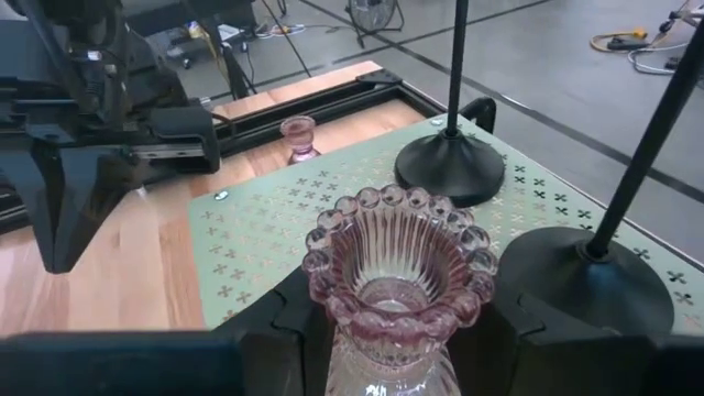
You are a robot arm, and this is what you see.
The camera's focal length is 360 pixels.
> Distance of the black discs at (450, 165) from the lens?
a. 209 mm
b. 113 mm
a
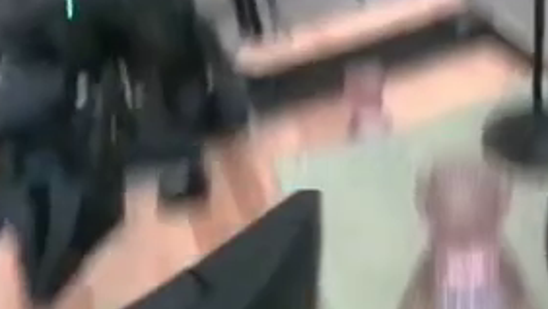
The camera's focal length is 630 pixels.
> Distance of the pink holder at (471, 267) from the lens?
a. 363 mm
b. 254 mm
b
